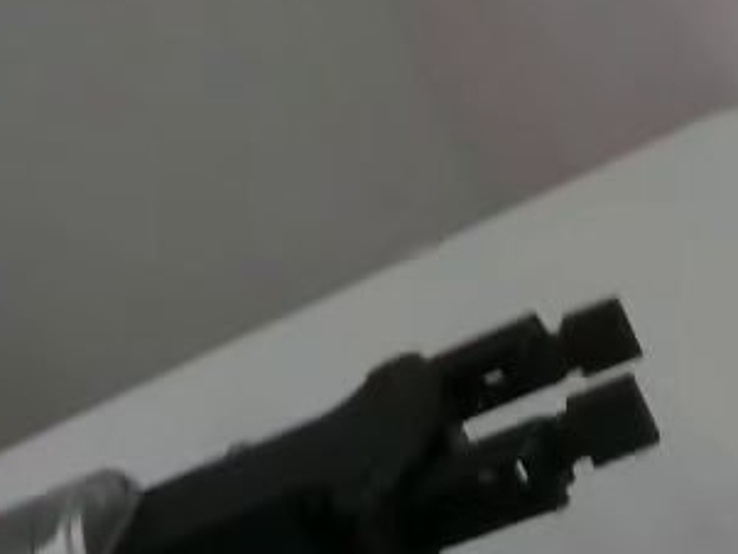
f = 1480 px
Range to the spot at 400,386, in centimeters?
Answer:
43.2cm
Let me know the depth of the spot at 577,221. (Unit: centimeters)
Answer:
80.9cm
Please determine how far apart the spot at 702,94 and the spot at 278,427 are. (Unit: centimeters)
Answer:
34.0cm
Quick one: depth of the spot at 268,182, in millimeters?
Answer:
1308mm
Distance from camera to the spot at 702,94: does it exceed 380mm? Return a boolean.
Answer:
true
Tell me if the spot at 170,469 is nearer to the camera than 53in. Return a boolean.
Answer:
true
